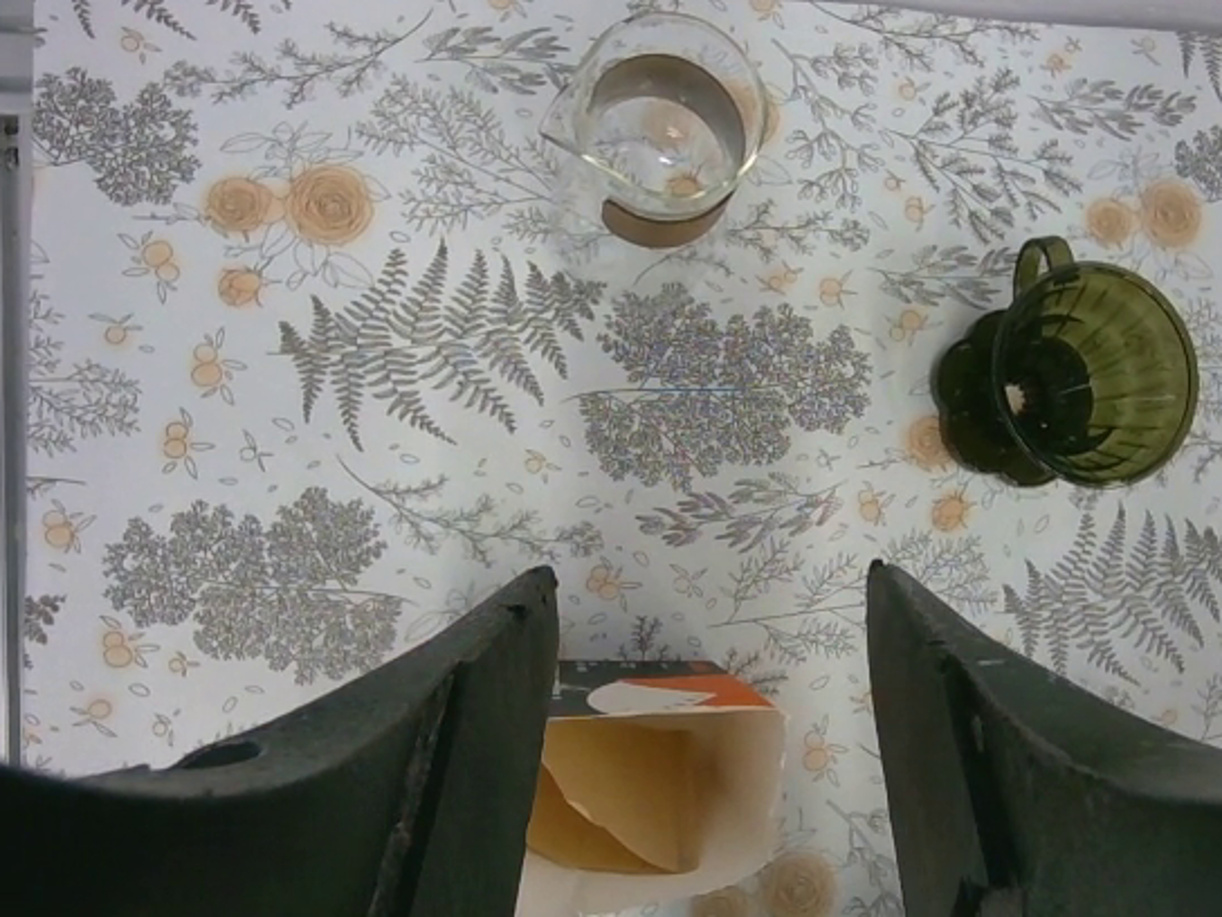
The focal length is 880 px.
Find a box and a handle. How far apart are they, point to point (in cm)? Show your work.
Box: pixel (659, 776), depth ≈ 32.1 cm
Handle: pixel (1045, 252), depth ≈ 41.6 cm
Gap across the image ≈ 27.8 cm
Depth gap = 41.6 − 32.1 = 9.5 cm
Distance = √(gap across the image² + depth gap²) = √(27.8² + 9.5²) = 29.4 cm
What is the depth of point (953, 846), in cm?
9.4
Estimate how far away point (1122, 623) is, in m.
0.490
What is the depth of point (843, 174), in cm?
47.8
